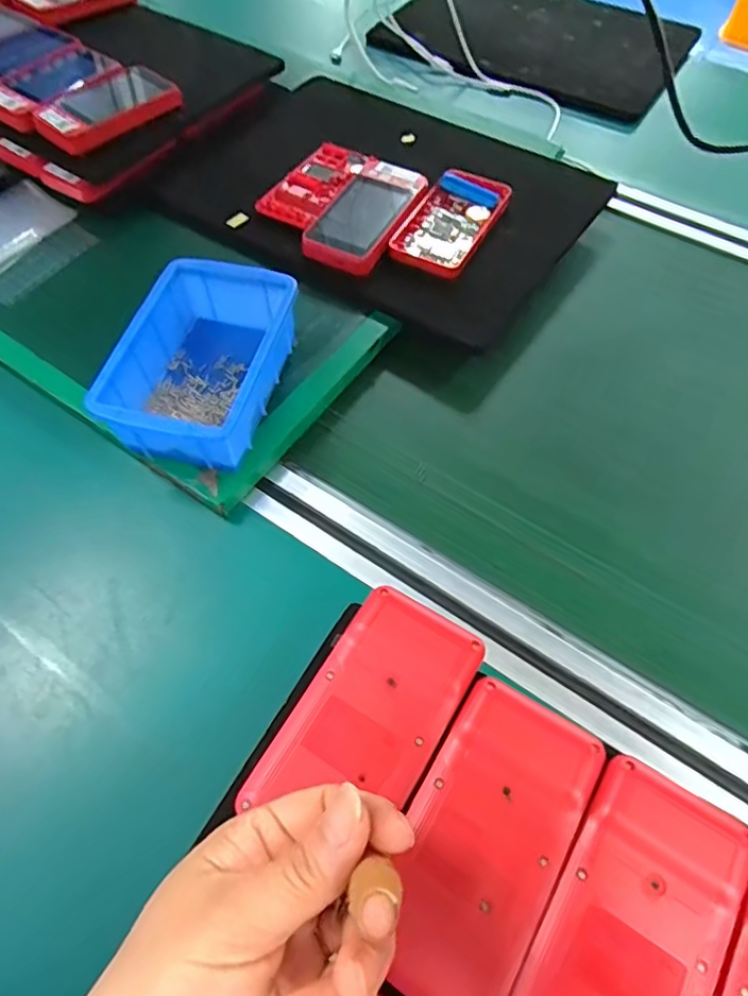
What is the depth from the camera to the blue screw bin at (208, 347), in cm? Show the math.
Edge pixels: (237, 264), (153, 456)
Real size parallel to the image plane: about 14.7 cm
Apparent size = sqrt((237 - 153)^2 + (456 - 264)^2) = 210 px
Focal length: about 620 px
Distance from the camera = focal length * real size / apparent size = 620 * 14.7 / 210 = 43.4 cm
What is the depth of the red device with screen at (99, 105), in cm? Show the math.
Edge pixels: (45, 139), (167, 79)
Real size parallel to the image plane: about 12.0 cm
Apparent size = sqrt((167 - 45)^2 + (139 - 79)^2) = 136 px
Distance from the camera = focal length * real size / apparent size = 620 * 12.0 / 136 = 54.7 cm
